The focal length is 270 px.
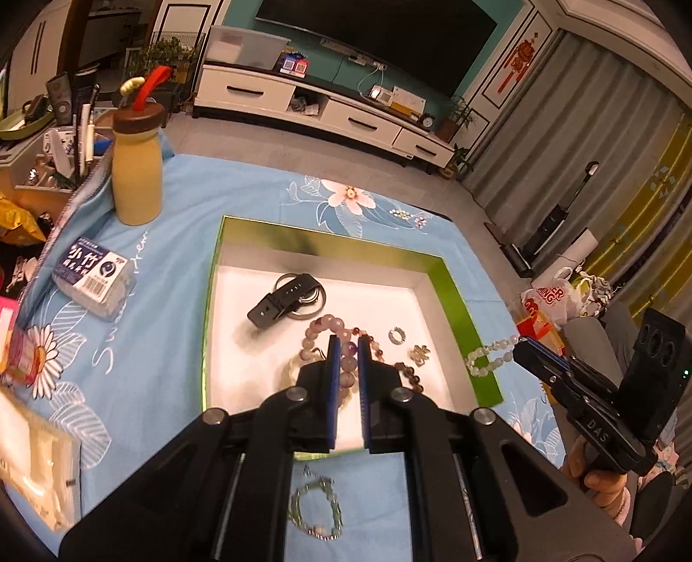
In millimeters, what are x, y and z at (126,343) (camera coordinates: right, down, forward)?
(-196, 57, 176)

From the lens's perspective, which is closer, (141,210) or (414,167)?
(141,210)

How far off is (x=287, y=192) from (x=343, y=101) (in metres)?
1.474

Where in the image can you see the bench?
[172, 241]

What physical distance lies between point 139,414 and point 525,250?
7.824 ft

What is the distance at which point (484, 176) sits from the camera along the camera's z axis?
7.585 ft

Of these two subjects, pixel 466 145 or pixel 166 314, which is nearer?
pixel 166 314

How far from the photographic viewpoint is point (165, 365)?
0.185 meters

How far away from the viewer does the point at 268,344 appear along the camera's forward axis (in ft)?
0.805

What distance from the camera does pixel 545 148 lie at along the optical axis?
165.8cm

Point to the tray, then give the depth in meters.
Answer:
(456, 298), 0.309 meters

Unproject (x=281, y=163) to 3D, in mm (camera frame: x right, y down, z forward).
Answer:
(-347, -626, 1314)

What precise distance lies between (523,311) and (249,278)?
127.7 cm

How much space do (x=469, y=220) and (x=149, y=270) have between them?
7.259ft

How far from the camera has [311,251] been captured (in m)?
0.284

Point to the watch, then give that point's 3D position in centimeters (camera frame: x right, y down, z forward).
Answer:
(285, 298), at (-5.3, 1.5, 23.4)

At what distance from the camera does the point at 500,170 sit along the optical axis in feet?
7.002

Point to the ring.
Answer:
(397, 335)

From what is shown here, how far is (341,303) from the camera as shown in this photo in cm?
31.6

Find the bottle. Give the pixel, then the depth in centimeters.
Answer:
(137,171), 20.7 centimeters

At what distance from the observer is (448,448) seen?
0.183 ft

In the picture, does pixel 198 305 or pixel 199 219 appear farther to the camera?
pixel 199 219
